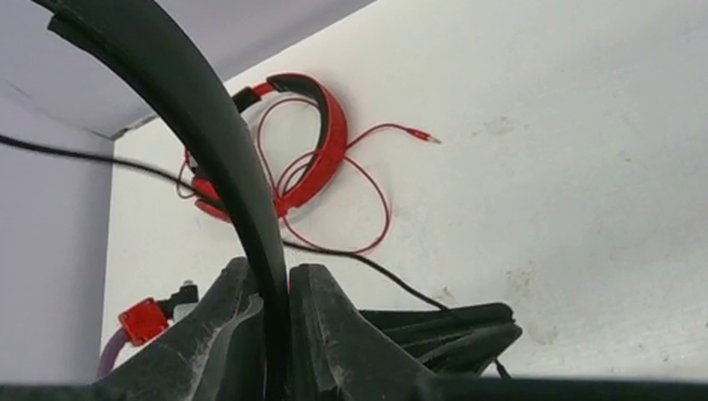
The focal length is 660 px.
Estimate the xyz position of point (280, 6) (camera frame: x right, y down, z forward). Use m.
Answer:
(-0.086, -0.225, 0.751)

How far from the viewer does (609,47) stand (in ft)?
1.878

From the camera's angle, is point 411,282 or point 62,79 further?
point 62,79

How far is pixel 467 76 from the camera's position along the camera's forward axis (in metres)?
0.647

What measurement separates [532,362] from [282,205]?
11.63 inches

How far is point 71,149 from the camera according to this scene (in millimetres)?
949

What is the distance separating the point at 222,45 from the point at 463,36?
31.3 centimetres

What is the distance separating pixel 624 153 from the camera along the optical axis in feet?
1.770

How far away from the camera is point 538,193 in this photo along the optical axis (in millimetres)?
572

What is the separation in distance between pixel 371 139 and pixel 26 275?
19.89 inches

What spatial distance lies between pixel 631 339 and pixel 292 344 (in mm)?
441

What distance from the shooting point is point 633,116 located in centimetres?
54.4

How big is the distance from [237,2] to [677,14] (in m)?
0.442

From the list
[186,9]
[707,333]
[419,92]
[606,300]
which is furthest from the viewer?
[186,9]

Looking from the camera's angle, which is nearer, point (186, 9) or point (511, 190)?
point (511, 190)

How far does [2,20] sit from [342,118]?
1.377 ft

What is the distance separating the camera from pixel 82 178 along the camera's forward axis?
954mm

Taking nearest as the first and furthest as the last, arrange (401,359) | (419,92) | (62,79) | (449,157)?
1. (401,359)
2. (449,157)
3. (419,92)
4. (62,79)

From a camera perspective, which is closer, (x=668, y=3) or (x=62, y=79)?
(x=668, y=3)

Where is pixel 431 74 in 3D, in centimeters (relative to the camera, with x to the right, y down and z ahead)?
(7.7, -12.8, 67.2)

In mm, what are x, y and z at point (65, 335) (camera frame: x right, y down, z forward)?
(-395, 185, 862)

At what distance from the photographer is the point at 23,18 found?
732 mm

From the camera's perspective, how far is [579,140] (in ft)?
1.849
